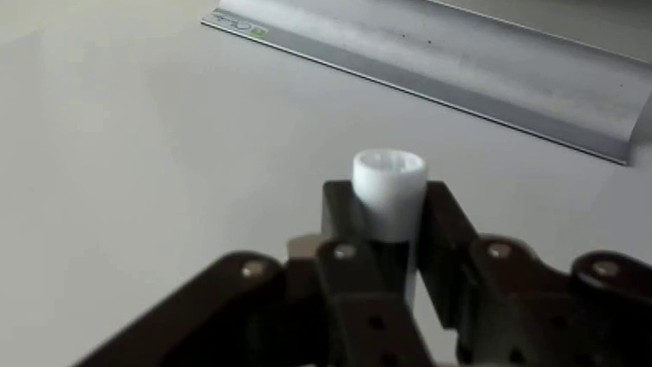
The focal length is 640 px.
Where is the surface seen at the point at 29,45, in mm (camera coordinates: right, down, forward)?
(-204, -95, 416)

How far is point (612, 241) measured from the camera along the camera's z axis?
0.358 meters

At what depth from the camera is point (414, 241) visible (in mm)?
164

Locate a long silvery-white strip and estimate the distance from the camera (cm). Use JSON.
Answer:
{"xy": [436, 49], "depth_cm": 45.3}

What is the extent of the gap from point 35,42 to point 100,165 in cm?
14.5

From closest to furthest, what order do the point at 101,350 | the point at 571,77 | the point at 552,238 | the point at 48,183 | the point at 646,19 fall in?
the point at 101,350, the point at 48,183, the point at 552,238, the point at 571,77, the point at 646,19

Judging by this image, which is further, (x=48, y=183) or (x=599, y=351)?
(x=48, y=183)

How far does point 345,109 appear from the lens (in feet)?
1.372

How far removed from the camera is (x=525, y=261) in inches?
5.10

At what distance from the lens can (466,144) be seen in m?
0.408

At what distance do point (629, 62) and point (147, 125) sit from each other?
0.296m

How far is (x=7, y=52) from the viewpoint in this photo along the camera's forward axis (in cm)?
40.4

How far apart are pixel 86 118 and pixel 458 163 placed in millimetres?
224

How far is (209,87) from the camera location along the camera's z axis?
1.352ft

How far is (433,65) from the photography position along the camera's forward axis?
1.501ft

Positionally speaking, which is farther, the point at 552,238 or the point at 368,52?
the point at 368,52

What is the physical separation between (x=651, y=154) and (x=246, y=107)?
0.266 m

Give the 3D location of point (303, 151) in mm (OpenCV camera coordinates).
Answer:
(-14, -19, 375)
